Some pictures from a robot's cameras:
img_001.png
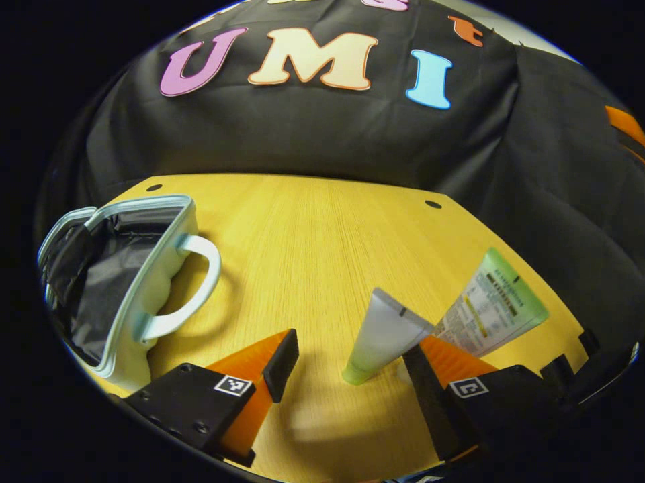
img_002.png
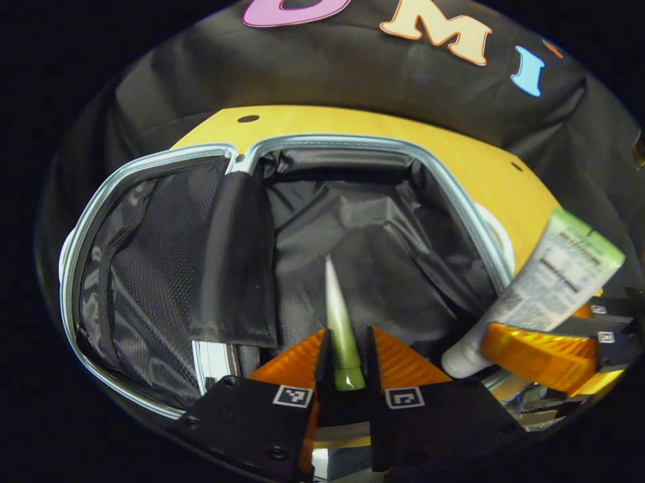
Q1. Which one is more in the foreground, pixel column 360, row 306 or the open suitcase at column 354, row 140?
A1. That's pixel column 360, row 306.

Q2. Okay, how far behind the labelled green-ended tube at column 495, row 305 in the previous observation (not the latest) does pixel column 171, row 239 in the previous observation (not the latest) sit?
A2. 4.6 inches.

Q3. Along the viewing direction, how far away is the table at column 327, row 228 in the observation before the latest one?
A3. Roughly 14.3 inches.

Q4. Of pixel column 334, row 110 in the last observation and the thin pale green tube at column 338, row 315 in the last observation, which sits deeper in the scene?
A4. Pixel column 334, row 110 in the last observation is further away.

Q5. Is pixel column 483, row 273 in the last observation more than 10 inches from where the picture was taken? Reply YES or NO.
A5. NO

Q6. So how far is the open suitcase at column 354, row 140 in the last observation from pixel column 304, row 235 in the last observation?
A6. That's roughly 5.6 inches.

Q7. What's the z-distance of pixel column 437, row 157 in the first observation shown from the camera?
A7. Maybe 23.9 inches.

